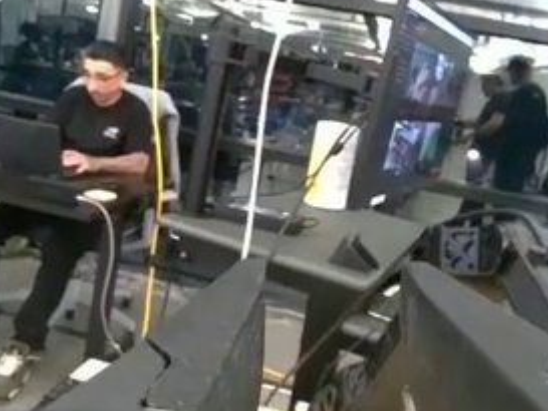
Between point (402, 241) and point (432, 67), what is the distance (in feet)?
1.199

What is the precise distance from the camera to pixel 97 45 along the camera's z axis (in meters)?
2.662

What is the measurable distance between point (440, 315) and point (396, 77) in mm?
1034

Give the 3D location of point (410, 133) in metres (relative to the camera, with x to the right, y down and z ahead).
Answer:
(0.261, -0.139, 1.241)

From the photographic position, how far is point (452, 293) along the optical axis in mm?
91

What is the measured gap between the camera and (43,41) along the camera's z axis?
365.8 centimetres

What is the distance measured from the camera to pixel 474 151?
11.322 ft

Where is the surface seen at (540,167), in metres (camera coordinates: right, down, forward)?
(1.409, -0.204, 3.420)

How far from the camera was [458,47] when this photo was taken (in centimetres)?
137.9

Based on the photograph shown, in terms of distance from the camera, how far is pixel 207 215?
1367 mm

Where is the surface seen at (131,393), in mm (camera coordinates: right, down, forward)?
(-14, 18, 63)

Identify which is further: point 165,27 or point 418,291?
point 165,27

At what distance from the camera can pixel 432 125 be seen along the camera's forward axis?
53.93 inches

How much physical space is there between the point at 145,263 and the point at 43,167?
714 mm

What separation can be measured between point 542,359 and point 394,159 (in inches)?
45.21

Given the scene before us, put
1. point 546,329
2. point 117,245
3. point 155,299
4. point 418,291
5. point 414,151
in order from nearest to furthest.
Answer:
1. point 418,291
2. point 546,329
3. point 414,151
4. point 117,245
5. point 155,299

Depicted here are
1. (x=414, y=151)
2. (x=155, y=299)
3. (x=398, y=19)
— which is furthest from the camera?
(x=155, y=299)

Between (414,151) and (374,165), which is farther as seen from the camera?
(414,151)

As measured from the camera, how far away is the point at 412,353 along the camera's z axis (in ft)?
0.322

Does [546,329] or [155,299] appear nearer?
[546,329]

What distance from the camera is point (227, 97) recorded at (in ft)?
4.495

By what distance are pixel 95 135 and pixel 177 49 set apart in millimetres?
1119

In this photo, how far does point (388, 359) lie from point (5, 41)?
363.1 cm
